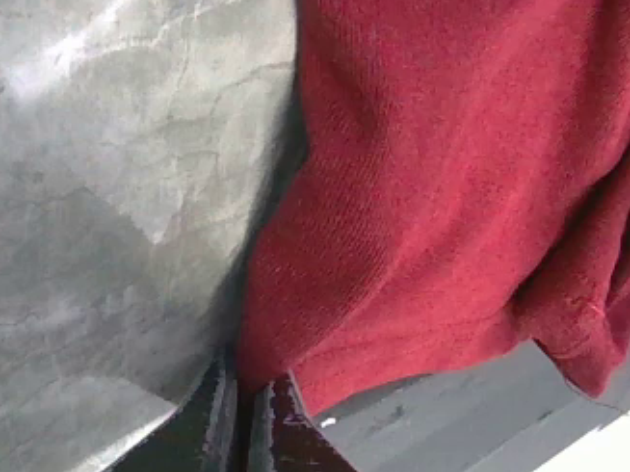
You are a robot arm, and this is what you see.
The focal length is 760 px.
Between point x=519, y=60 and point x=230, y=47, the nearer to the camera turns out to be point x=230, y=47.
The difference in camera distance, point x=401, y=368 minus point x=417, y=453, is -2.2 inches.
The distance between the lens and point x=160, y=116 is 4.2 inches.
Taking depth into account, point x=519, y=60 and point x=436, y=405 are 4.9 inches apart.
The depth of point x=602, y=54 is 6.3 inches.
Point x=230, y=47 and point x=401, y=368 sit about 4.1 inches from each other.
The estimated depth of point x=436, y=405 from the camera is 9.3 inches.
